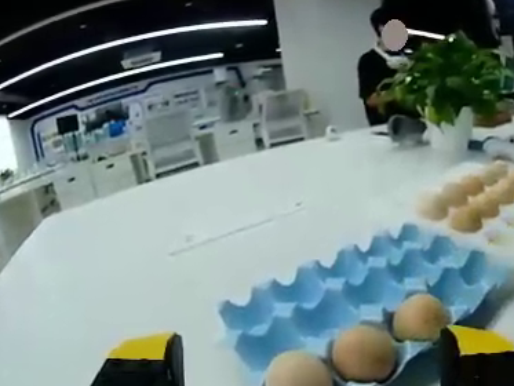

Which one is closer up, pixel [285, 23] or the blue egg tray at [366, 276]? The blue egg tray at [366, 276].
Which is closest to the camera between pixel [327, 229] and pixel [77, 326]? Pixel [77, 326].
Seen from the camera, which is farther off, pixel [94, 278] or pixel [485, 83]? Pixel [485, 83].
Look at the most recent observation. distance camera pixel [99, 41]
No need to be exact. Approx. 3737 millimetres.
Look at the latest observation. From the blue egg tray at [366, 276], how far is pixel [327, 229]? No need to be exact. Approx. 173 millimetres.
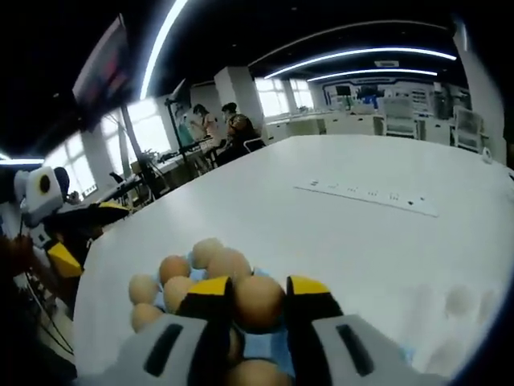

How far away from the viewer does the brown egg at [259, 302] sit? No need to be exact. Approx. 94 millimetres.
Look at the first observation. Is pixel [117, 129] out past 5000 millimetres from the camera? Nope.
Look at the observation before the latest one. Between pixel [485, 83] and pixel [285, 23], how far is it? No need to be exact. Approx. 3508 millimetres.
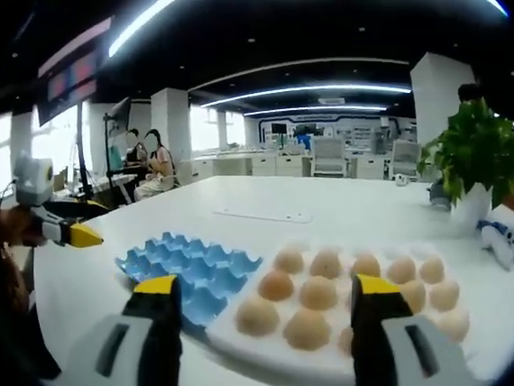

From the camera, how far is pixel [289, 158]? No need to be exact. Approx. 2608 millimetres.
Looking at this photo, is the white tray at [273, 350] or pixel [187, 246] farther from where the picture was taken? Pixel [187, 246].
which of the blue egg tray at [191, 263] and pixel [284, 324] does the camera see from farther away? The blue egg tray at [191, 263].
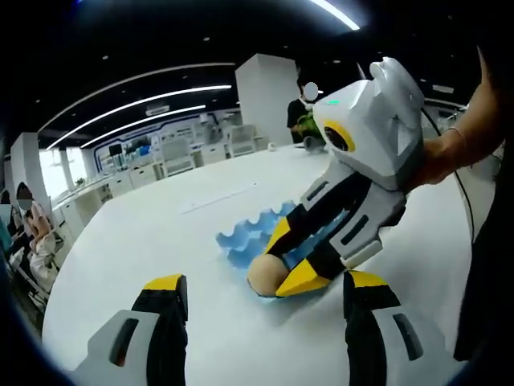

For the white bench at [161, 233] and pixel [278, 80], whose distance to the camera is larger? Pixel [278, 80].
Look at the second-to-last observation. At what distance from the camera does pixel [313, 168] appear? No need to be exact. Approx. 2488 millimetres.
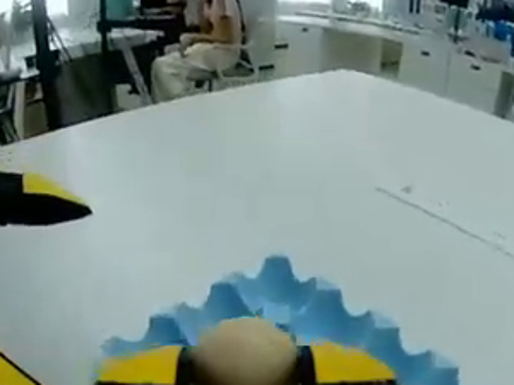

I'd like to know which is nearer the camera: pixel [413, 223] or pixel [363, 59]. Pixel [413, 223].
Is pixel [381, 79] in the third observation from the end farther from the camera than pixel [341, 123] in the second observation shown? Yep.
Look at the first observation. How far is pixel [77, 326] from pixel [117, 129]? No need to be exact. Approx. 3313 millimetres.
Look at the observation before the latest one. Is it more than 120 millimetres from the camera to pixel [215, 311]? Yep.
